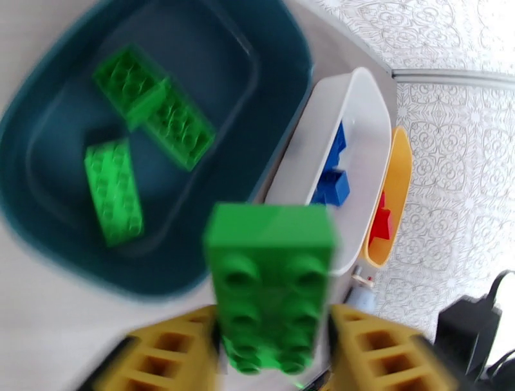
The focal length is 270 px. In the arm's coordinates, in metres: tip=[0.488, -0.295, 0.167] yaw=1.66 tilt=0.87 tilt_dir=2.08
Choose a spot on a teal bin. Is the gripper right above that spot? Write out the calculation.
Teal bin: pixel (148, 283)
Going straight down, the gripper lands at: (271, 322)
Offset right in the image ≈ -0.005 m
Offset up in the image ≈ -0.024 m, ignoring height (the point only appears above the landing spot because of the viewpoint)
Image right, in the arm's axes = (cos(yaw), sin(yaw)) = (cos(1.66), sin(1.66)) = (-0.089, 0.996)
Image up, in the arm's axes = (-sin(yaw), cos(yaw)) = (-0.996, -0.089)
Move = offset right × image right + offset up × image up = -0.005 × (-0.089, 0.996) + (-0.024) × (-0.996, -0.089) = (0.024, -0.003) m
Target = tip + move = (0.488, -0.295) + (0.024, -0.003) = (0.512, -0.298) m
Length of the move = √(0.024² + (-0.003)²) = 0.024 m
Lined up (within 0.02 m)? 0.024 ≥ 0.02, so no
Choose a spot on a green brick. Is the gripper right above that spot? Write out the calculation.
Green brick: pixel (270, 270)
Going straight down, the gripper lands at: (271, 322)
Offset right in the image ≈ -0.017 m
Offset up in the image ≈ 0.033 m
Image right, in the arm's axes = (cos(yaw), sin(yaw)) = (cos(1.66), sin(1.66)) = (-0.089, 0.996)
Image up, in the arm's axes = (-sin(yaw), cos(yaw)) = (-0.996, -0.089)
Move = offset right × image right + offset up × image up = -0.017 × (-0.089, 0.996) + 0.033 × (-0.996, -0.089) = (-0.031, -0.020) m
Target = tip + move = (0.488, -0.295) + (-0.031, -0.020) = (0.457, -0.315) m
Length of the move = √((-0.031)² + (-0.020)²) = 0.037 m
Lined up (within 0.02 m)? 0.037 ≥ 0.02, so no
